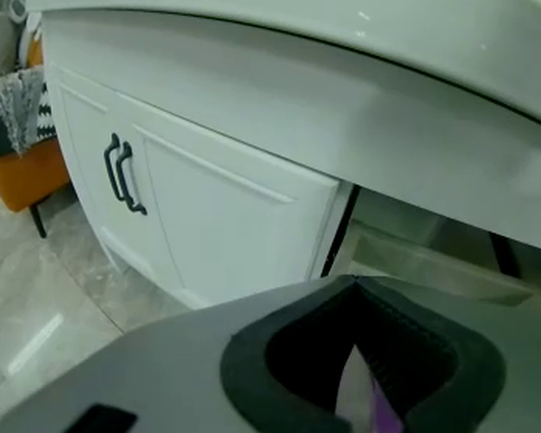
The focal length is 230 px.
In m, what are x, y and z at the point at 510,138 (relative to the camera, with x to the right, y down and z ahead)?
(0.138, -0.040, 0.084)

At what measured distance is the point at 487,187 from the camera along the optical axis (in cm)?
11.0

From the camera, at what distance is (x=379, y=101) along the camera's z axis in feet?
0.384

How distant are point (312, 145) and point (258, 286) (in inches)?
9.38

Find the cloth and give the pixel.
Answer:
[380, 421]

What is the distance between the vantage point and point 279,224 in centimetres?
23.4

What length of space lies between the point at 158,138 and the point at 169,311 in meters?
0.615

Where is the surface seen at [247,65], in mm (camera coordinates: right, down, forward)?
(-22, -103, 149)

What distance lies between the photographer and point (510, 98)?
54 millimetres

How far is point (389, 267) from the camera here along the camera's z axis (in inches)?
9.72

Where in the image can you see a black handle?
(120, 174)

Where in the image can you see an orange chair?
(27, 160)

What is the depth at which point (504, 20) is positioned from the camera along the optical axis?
1.50 inches

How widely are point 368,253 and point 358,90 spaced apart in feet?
0.606

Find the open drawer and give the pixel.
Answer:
(442, 249)

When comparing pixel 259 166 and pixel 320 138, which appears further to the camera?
pixel 259 166

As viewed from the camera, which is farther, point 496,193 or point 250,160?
point 250,160

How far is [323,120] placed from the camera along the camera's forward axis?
0.145 metres

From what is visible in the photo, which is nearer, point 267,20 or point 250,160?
point 267,20

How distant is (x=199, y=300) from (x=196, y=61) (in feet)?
1.559

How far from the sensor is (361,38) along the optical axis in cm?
7.5
